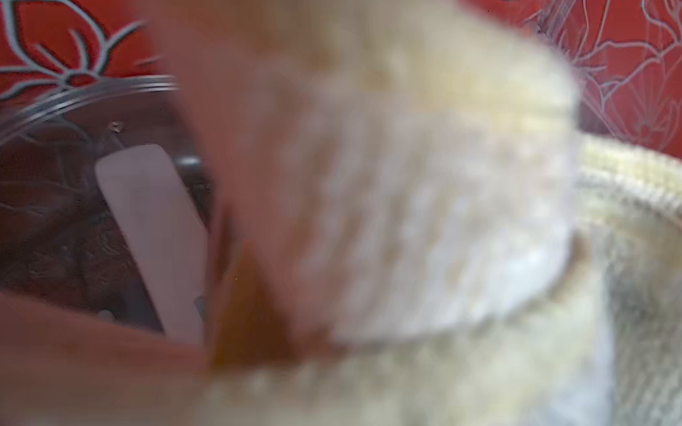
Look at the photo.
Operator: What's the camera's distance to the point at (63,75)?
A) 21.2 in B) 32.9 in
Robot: A
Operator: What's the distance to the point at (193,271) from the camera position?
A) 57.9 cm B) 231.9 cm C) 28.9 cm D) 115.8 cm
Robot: C
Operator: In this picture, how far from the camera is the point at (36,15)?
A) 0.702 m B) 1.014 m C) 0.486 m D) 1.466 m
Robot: C
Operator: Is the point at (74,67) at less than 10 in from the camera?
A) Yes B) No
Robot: B
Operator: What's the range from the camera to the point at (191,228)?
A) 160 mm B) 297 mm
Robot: B
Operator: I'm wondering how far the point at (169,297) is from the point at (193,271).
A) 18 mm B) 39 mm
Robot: A
